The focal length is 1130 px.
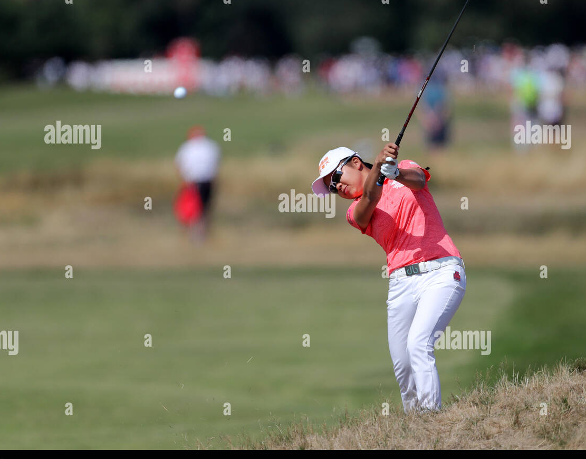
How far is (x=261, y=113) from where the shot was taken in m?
56.7

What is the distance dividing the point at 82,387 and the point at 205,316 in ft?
16.2

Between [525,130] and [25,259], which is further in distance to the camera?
[525,130]

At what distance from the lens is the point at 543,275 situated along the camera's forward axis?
69.7 ft

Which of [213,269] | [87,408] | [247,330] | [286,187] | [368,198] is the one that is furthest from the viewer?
[286,187]

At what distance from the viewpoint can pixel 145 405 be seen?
499 inches

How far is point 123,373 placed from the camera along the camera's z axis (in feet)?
48.2

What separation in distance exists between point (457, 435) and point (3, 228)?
76.3ft

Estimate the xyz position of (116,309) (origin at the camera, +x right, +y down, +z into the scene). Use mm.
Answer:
(-3056, 1382, 19572)

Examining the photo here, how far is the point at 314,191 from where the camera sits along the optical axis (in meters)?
8.33

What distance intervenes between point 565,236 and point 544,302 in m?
6.84

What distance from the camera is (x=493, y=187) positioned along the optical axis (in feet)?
98.1

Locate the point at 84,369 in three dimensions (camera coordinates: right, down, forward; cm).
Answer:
(-275, 184, 1496)

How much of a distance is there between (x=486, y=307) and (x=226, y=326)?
13.9 ft

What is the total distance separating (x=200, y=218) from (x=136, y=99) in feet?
151

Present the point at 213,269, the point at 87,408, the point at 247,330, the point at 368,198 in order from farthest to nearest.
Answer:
the point at 213,269 > the point at 247,330 > the point at 87,408 > the point at 368,198

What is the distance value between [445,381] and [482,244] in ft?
41.6

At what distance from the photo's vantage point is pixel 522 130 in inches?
1243

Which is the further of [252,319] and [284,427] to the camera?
[252,319]

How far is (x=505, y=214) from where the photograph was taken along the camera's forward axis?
27.5 metres

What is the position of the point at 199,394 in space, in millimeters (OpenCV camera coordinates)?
(-1079, 1912, 13071)

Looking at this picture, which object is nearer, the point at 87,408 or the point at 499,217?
the point at 87,408

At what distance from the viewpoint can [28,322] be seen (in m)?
18.6
